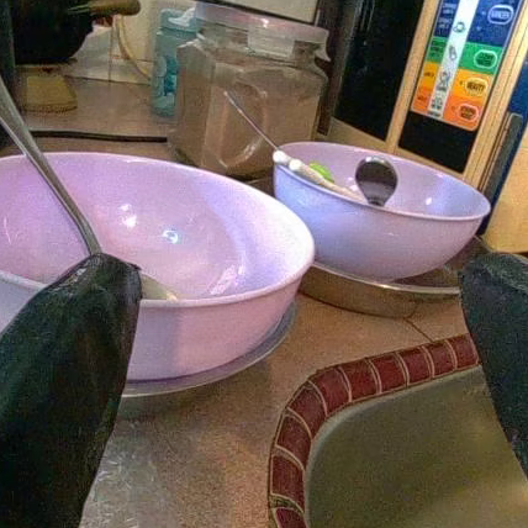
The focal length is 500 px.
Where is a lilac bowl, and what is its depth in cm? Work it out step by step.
Position in the image: (404, 238)
Edges: (276, 193), (470, 237)
Size in pixels = sqrt((470 - 276)**2 + (237 - 193)**2) = 199 px
Physical size ~ 11.7 cm
Depth = focal length * physical size / size in pixels = 500 * 11.7 / 199 = 29.4 cm
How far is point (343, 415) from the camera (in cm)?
22.5
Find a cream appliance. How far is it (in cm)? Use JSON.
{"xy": [513, 83], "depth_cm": 32.8}
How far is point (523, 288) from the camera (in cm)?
8.0
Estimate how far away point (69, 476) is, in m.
0.066
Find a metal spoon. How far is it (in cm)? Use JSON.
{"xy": [376, 175], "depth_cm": 23.6}
